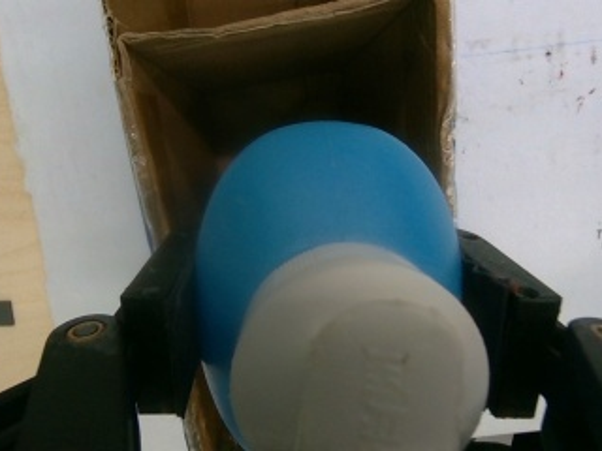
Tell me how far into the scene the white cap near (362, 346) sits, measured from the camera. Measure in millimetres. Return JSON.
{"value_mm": 53}
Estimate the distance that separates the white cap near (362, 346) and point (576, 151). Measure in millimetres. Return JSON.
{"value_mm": 318}
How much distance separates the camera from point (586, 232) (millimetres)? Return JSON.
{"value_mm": 311}
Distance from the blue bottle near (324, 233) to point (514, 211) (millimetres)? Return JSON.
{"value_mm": 276}
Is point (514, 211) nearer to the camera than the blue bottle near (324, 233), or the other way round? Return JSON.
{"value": "blue bottle near (324, 233)"}
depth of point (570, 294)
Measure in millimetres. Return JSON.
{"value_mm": 318}
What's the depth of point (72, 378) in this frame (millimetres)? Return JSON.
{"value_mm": 56}
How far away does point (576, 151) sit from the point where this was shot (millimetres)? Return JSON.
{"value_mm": 300}
